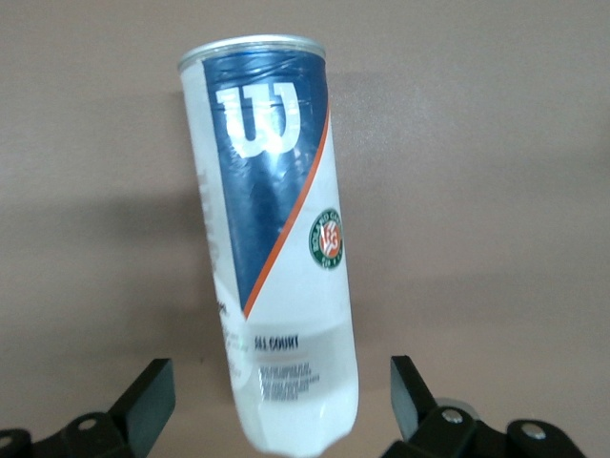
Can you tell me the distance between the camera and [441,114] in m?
0.238

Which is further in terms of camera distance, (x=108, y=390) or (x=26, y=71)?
(x=108, y=390)

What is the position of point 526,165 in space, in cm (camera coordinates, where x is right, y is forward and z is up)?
(14.8, 24.6, 4.4)

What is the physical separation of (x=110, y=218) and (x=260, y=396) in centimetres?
14.7

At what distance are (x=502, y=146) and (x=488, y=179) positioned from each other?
2.4 cm

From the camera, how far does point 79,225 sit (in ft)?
0.776

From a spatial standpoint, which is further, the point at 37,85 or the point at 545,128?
the point at 545,128

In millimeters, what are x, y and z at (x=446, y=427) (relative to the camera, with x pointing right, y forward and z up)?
(38, 100, -54)

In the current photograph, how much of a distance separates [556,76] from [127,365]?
34.6cm

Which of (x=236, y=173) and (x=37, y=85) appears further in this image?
(x=37, y=85)

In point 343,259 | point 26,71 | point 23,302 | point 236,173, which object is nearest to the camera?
point 236,173

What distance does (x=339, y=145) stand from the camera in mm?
238

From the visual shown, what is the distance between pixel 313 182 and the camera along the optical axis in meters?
0.172

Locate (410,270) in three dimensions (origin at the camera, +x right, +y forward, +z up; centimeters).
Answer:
(7.1, 25.4, -2.7)

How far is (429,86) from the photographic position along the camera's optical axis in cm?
23.5

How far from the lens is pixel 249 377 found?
0.189m

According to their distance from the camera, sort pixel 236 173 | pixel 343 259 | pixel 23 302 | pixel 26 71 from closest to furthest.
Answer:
1. pixel 236 173
2. pixel 343 259
3. pixel 26 71
4. pixel 23 302

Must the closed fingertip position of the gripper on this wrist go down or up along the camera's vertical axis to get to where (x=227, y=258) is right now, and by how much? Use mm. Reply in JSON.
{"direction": "up", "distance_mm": 46}

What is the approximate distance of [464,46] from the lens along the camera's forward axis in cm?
23.2

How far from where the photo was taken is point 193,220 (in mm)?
240

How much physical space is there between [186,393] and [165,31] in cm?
23.8

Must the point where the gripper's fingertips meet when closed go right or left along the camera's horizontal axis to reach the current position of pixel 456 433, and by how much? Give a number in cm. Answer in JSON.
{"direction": "right", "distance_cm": 5.0}

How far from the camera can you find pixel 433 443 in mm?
94

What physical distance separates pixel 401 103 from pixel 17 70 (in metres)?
0.235

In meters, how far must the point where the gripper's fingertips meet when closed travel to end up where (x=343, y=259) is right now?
0.063

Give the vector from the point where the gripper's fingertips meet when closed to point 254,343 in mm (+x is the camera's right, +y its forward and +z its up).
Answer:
(-16, 20, 3)

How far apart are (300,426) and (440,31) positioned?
245 mm
